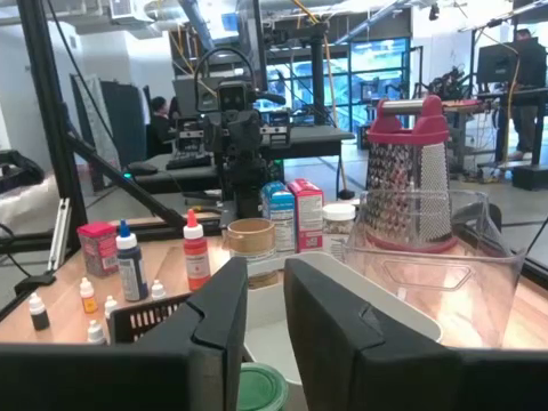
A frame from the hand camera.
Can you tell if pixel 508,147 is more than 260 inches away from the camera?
No
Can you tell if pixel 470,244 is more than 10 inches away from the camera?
Yes
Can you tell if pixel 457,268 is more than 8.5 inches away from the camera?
Yes
